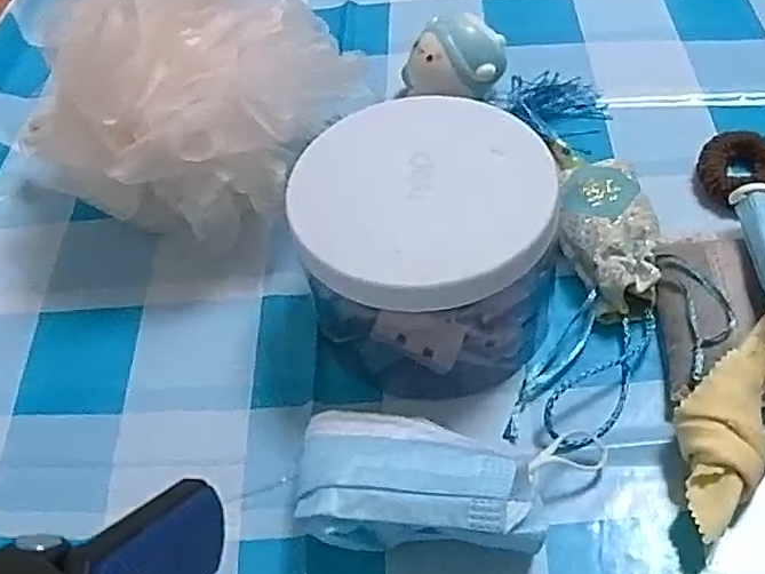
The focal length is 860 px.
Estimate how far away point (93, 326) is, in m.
0.351
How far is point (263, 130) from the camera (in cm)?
33.2
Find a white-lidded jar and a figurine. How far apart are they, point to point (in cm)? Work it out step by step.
White-lidded jar: pixel (420, 213), depth ≈ 29.3 cm
Figurine: pixel (457, 57), depth ≈ 40.5 cm
Gap in the image plane ≈ 8.6 cm
Depth gap = 40.5 - 29.3 = 11.2 cm
Total distance = √(gap in the image plane² + depth gap²) = √(8.6² + 11.2²) = 14.1 cm
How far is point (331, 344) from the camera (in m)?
0.329
